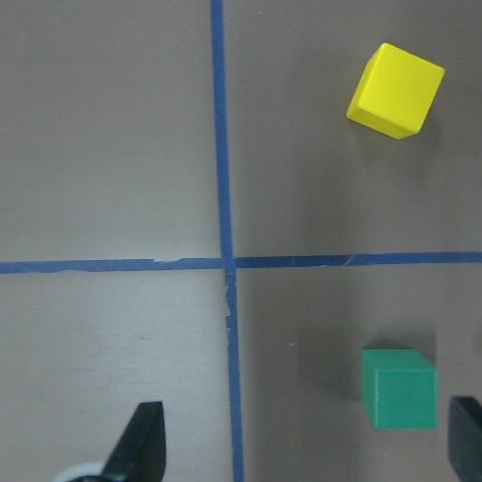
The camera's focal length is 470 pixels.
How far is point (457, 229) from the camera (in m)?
0.399
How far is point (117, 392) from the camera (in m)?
0.409
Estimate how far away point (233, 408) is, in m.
0.413
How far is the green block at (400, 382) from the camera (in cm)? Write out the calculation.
Actual size ≈ 6.4 cm
Endpoints: (400, 349), (400, 428)
Apparent size = 428 − 349 = 79 px
Depth = focal length × actual size ÷ apparent size = 470 × 6.4 ÷ 79 = 38.1 cm
